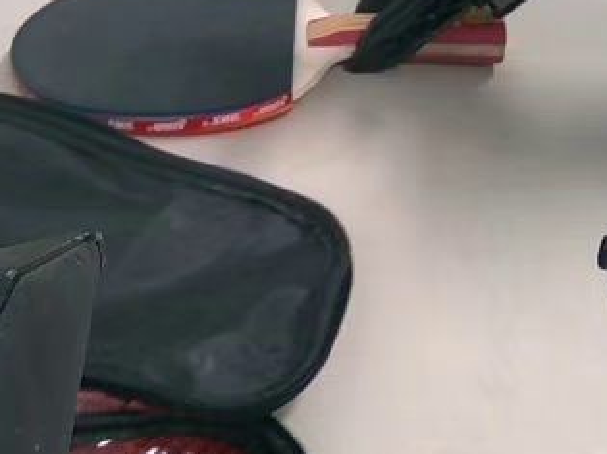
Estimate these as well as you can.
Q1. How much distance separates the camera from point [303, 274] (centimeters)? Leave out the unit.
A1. 28.1

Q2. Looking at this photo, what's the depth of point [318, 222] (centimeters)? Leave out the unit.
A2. 30.3

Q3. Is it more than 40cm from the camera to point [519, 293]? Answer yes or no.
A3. no

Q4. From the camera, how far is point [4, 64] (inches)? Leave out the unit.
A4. 16.5

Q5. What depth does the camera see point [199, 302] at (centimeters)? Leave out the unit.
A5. 26.7

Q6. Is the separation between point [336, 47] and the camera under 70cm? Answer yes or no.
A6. yes

